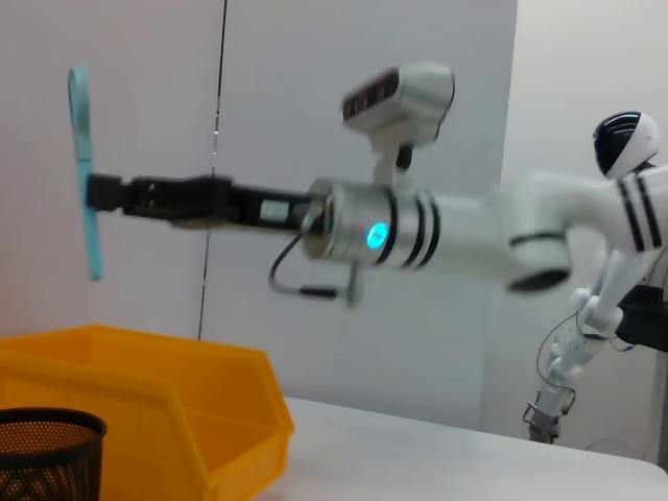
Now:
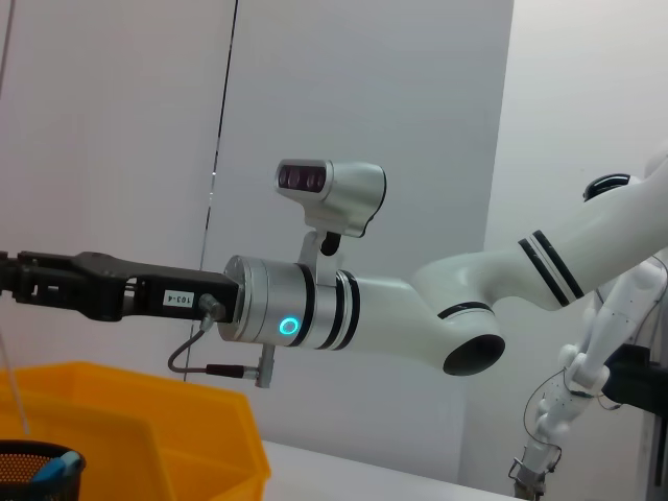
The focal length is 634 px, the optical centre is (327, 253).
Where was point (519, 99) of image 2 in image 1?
[524, 39]
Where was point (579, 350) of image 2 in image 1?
[591, 293]
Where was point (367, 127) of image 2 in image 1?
[374, 72]
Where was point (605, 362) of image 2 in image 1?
[619, 304]
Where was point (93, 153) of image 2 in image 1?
[91, 110]
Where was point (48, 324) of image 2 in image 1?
[58, 288]
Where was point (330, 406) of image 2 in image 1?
[347, 359]
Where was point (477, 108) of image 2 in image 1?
[488, 45]
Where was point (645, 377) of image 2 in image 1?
[659, 317]
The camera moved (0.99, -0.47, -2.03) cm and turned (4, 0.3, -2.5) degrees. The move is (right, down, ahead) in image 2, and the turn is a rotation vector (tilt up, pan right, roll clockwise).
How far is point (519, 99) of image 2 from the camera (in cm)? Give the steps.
Match in image 1: (524, 39)
Lens distortion: small
With the camera's turn undone = (524, 39) rotated by (-4, -0.3, 2.5) degrees = (524, 96)
Disparity in x = 524 - 519 = 5 px, too small to triangulate
Depth: about 216.6 cm
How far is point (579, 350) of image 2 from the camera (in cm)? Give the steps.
Match in image 1: (591, 293)
Lens distortion: small
With the camera's turn undone = (591, 293) rotated by (-4, -0.3, 2.5) degrees = (586, 349)
Disparity in x = 586 - 579 = 7 px, too small to triangulate
Depth: about 172.0 cm
